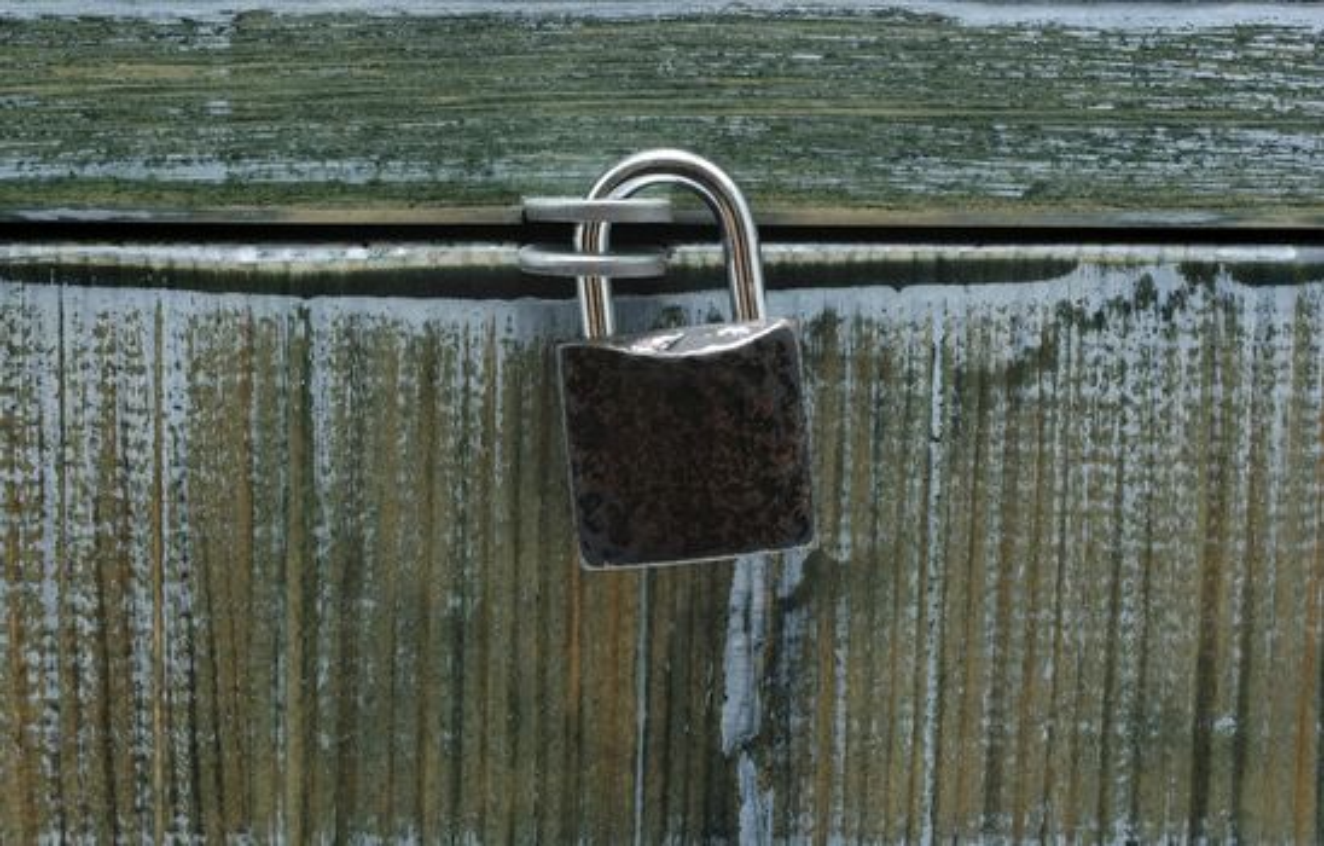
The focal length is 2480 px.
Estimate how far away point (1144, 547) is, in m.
0.42
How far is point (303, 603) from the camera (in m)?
0.42
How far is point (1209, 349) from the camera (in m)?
0.42
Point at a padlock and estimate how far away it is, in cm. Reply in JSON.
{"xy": [677, 397], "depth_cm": 38.9}
